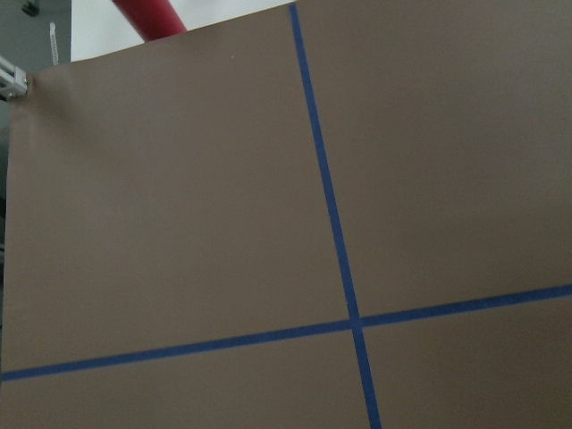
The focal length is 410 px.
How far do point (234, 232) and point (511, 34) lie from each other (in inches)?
14.67

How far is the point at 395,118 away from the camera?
0.453 metres

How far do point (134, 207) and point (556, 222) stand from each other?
447 millimetres

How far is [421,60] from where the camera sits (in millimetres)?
464

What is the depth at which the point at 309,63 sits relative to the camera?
491 millimetres

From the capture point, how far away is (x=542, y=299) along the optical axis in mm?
381

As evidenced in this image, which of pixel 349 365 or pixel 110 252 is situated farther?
pixel 110 252

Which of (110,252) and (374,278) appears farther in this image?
(110,252)

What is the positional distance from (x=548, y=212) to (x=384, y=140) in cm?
17.3

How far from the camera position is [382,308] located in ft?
1.333

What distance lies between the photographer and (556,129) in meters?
0.417

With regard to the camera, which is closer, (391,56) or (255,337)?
(255,337)

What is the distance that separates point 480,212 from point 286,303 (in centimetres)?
21.4

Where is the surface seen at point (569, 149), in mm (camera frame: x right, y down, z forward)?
(281, -66, 409)

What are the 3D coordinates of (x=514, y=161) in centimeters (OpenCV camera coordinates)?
(23.0, -5.5, 41.7)

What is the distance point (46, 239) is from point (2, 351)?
13.6 centimetres

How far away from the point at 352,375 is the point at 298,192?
19.4 centimetres

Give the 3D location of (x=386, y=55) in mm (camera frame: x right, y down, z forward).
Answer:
(115, -183, 474)

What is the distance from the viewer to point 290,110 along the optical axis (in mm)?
481

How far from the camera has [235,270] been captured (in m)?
0.446

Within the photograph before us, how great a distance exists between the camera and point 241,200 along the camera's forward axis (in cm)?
46.5
